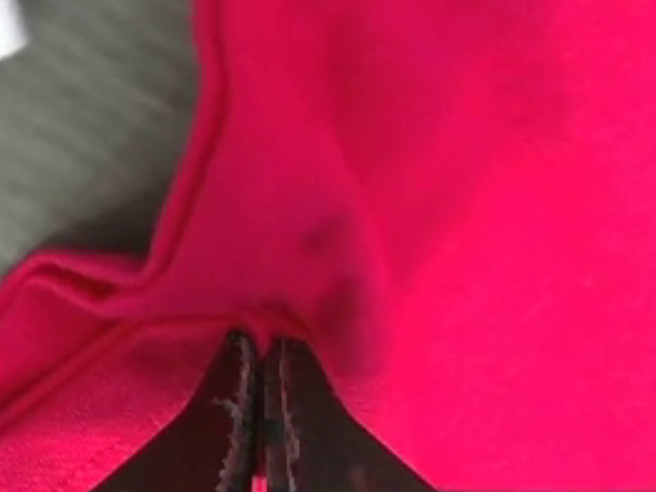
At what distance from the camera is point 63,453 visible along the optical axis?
146mm

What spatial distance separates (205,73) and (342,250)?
0.04m

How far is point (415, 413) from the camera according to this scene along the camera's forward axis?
16.6cm

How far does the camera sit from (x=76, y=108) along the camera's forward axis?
12.8 cm

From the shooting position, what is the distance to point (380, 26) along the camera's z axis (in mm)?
135

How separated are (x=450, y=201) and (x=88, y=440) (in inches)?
2.58

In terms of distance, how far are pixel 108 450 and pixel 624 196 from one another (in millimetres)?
91

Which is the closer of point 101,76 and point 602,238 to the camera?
point 101,76

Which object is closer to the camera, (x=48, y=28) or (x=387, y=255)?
(x=48, y=28)

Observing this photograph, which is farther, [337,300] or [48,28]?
[337,300]

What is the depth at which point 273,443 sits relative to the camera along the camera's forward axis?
106 mm

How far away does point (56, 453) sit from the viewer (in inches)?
5.72

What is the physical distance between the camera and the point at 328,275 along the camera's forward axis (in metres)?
0.15

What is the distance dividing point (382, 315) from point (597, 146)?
42 millimetres

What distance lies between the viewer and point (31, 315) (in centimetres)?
13.8

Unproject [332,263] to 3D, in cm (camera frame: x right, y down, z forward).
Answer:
(0.1, 0.3, 14.7)

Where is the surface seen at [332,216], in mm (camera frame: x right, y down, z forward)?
(1, -4, 144)

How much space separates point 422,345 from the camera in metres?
0.16

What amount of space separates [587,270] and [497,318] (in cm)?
1.7

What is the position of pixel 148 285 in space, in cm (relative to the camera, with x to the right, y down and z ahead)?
(-2.6, 0.6, 13.9)

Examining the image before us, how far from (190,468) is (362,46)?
66 millimetres
